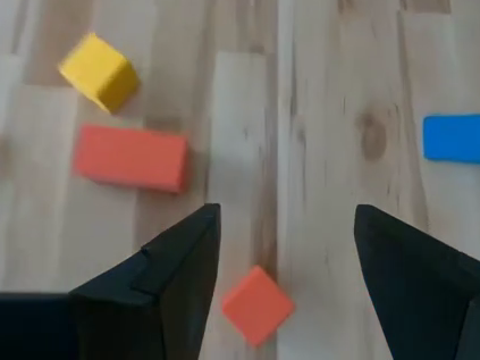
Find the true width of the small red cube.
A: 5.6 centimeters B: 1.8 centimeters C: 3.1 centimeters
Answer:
C: 3.1 centimeters
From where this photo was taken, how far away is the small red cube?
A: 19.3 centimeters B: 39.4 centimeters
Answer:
A: 19.3 centimeters
